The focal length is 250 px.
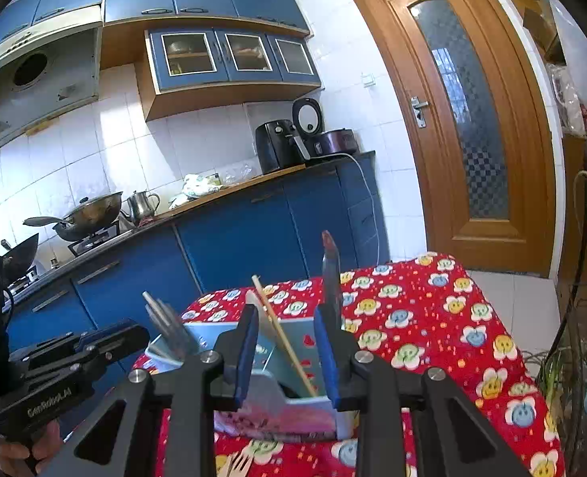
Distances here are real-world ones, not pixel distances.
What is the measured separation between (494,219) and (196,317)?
1446mm

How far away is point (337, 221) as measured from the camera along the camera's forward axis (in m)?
1.233

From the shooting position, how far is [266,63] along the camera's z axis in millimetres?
1131

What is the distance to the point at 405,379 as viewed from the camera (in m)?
0.067

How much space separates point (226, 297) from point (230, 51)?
1.221 meters

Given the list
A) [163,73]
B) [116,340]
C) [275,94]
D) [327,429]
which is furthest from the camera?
[275,94]

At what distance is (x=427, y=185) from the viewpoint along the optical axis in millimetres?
1245

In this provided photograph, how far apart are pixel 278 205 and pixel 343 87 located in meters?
1.012

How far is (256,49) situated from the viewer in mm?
1089

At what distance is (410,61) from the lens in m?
0.975

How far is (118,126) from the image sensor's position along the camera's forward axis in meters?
0.917

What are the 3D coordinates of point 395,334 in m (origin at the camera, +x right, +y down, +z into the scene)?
(0.130, 0.119, 0.274)

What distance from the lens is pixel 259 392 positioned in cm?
15.5

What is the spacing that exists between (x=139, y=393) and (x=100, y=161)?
1.288 metres

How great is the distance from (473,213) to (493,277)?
1.285ft

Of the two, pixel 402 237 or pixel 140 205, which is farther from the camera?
pixel 402 237

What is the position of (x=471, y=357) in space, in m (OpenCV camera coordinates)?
(0.195, 0.126, 0.191)

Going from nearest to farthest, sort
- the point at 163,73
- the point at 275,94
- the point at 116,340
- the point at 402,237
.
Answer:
the point at 116,340 < the point at 163,73 < the point at 275,94 < the point at 402,237

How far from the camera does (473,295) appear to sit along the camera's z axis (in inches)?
11.06

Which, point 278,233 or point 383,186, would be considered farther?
point 383,186

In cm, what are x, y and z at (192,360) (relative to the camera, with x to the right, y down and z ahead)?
(-3.3, 4.0, 6.8)

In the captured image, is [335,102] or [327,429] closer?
[327,429]

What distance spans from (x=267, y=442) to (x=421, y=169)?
1425 millimetres
